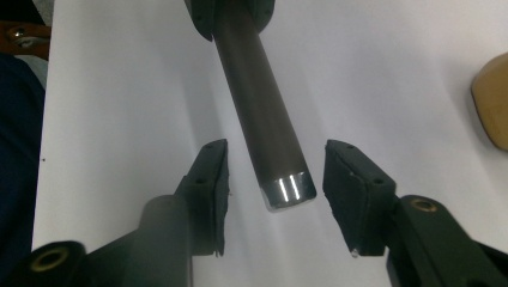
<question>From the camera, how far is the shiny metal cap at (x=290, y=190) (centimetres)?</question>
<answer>8.7</answer>
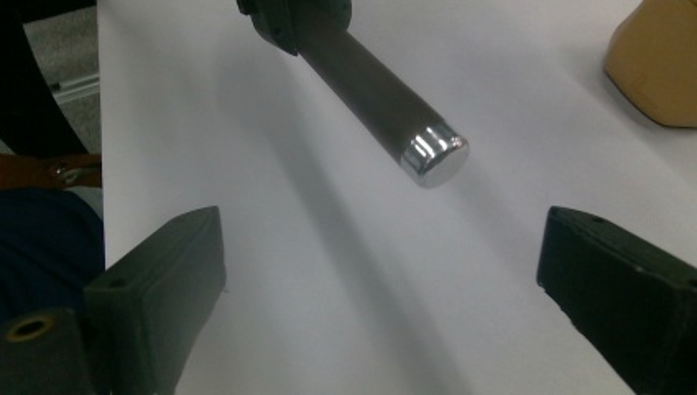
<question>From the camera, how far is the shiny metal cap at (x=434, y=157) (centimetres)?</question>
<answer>9.7</answer>
